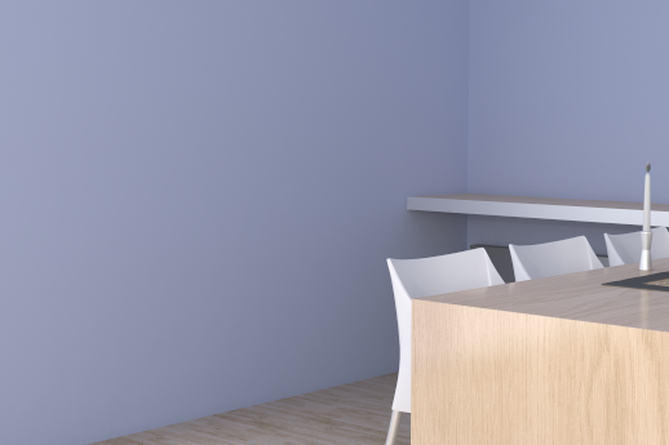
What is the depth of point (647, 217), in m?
3.624
